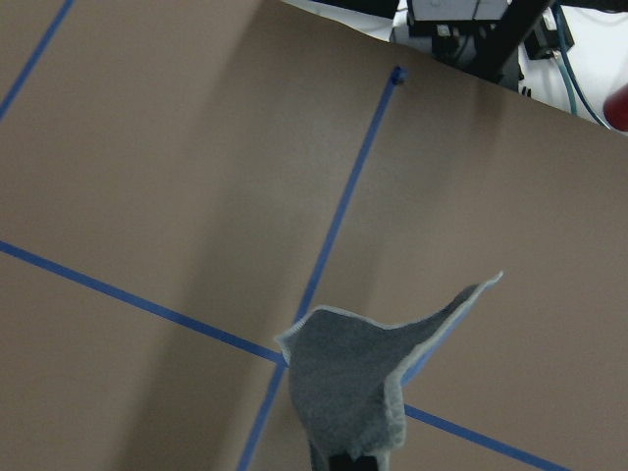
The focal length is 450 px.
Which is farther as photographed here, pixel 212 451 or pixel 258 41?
pixel 258 41

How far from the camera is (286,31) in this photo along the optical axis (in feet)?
1.830

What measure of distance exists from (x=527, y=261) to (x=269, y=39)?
1.319ft

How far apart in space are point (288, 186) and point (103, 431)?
0.314 metres

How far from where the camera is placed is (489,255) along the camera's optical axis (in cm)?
51.3

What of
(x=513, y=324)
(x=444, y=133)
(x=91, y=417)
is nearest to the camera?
(x=91, y=417)

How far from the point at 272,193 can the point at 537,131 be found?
0.330 metres

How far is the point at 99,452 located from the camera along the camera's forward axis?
444 mm

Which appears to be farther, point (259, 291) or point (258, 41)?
point (258, 41)

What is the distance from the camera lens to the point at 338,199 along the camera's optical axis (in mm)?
516

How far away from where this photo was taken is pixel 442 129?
544 mm

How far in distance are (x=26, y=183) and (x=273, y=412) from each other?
365 mm

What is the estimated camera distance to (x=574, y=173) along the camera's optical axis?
543mm

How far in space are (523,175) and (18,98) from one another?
1.947ft

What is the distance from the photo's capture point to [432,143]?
21.21 inches

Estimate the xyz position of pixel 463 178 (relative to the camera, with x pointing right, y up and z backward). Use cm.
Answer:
(17.4, 6.6, -53.2)

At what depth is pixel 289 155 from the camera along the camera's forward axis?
52.4 centimetres

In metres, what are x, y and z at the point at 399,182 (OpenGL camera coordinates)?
(0.098, 0.060, -0.526)

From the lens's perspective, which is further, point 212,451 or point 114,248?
point 114,248

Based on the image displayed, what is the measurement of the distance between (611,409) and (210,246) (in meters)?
0.467

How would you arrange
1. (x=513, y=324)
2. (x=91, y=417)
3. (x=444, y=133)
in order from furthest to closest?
(x=444, y=133) → (x=513, y=324) → (x=91, y=417)

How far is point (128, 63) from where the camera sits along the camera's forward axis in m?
0.535

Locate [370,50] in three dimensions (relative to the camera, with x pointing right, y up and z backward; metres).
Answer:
(0.068, 0.227, -0.560)
